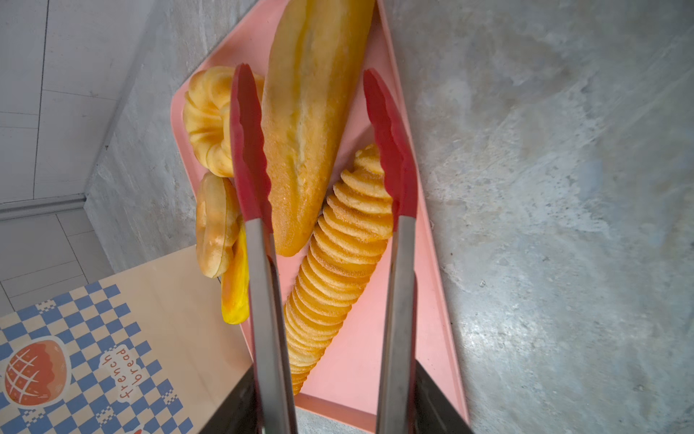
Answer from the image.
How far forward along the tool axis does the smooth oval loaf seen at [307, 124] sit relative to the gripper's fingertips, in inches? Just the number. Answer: 4.0
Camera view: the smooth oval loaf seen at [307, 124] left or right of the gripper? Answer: left
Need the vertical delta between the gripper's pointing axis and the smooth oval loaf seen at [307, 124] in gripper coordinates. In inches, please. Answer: up by 3.0
